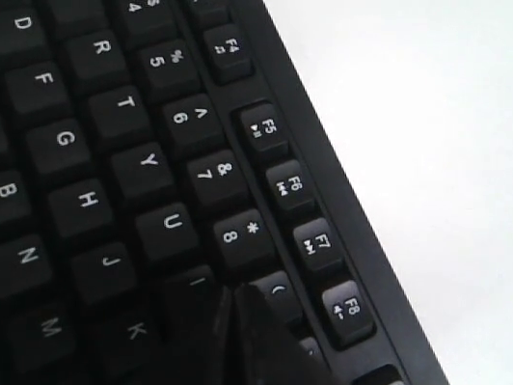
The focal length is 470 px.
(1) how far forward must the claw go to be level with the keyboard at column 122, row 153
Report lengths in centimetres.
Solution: 3.0 cm from the fingertips.
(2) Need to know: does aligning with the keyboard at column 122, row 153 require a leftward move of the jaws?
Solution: yes
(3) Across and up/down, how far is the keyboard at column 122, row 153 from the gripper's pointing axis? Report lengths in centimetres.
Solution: You'd move 3.0 cm left and 4.2 cm up.
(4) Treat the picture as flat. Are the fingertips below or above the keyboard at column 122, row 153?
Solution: The fingertips appear below the keyboard at column 122, row 153 in the picture.
